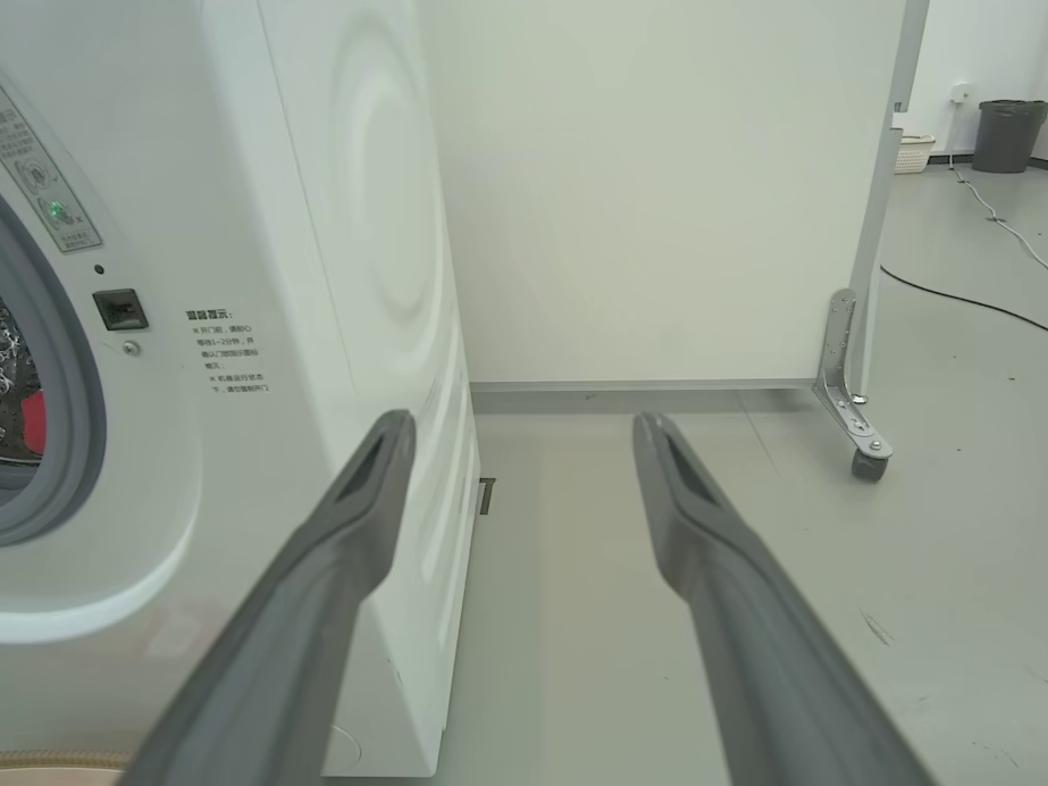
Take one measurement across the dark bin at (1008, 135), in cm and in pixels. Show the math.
Physical size ≈ 23.6 cm
Opposite edges: (978, 131), (1037, 139)
Size in the image = √((1037 − 978)² + (139 − 131)²) = 60 px
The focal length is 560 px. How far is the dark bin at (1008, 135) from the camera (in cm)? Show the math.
Distance = focal length × physical size / size in the image = 560 × 23.6 / 60 = 220.3 cm
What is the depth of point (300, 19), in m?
0.275
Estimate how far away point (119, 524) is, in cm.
35.1
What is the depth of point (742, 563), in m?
0.072
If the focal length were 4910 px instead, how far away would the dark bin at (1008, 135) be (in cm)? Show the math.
Distance = focal length × physical size / size in the image = 4910 × 23.6 / 60 = 1931.3 cm
